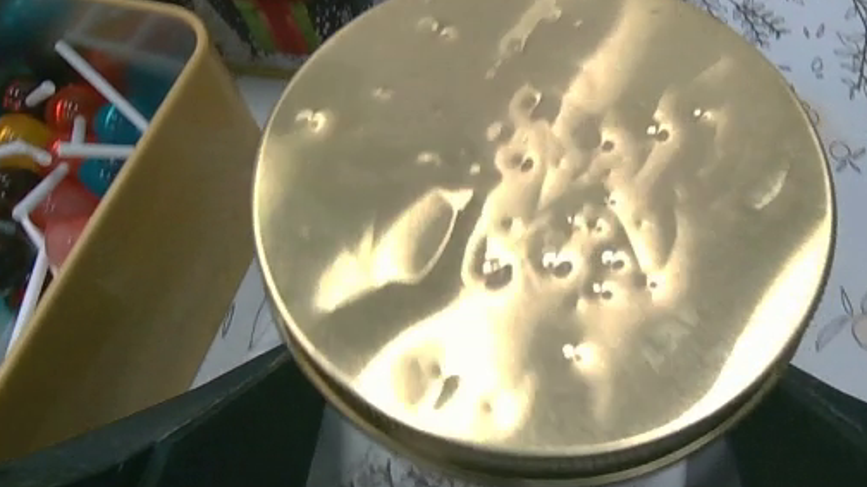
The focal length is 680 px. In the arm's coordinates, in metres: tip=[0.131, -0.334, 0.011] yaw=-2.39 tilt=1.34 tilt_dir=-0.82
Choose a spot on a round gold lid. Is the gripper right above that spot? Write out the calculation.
Round gold lid: pixel (544, 197)
Going straight down, the gripper lands at: (522, 352)
Error right in the image ≈ 0.003 m
Error up in the image ≈ 0.000 m
Image right, in the arm's axes = (cos(yaw), sin(yaw)) = (cos(-2.39), sin(-2.39)) = (-0.731, -0.683)
Image up, in the arm's axes = (-sin(yaw), cos(yaw)) = (0.683, -0.731)
Move = error right × image right + error up × image up = 0.003 × (-0.731, -0.683) + 0.000 × (0.683, -0.731) = (-0.002, -0.002) m
New position = tip + move = (0.131, -0.334) + (-0.002, -0.002) = (0.129, -0.336) m
Distance to move = √((-0.002)² + (-0.002)²) = 0.003 m
Lined up (within 0.02 m)? 0.003 < 0.02, so yes
